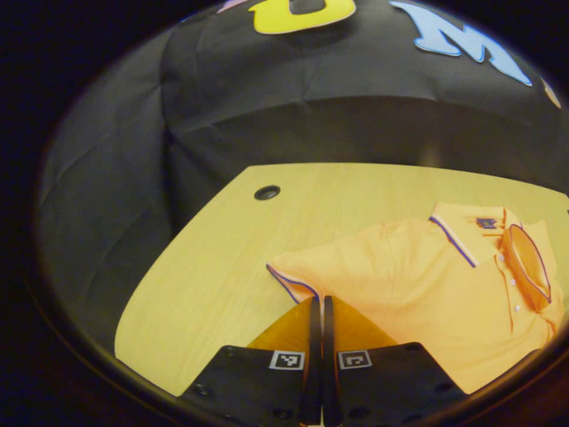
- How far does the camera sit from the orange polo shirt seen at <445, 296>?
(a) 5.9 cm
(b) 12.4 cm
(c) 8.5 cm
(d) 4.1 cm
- b
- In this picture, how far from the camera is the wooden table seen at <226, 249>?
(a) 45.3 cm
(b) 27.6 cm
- b
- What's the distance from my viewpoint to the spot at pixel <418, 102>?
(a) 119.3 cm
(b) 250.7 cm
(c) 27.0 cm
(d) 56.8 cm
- c
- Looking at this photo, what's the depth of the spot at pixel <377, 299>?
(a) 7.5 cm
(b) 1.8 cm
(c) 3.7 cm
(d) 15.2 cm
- d
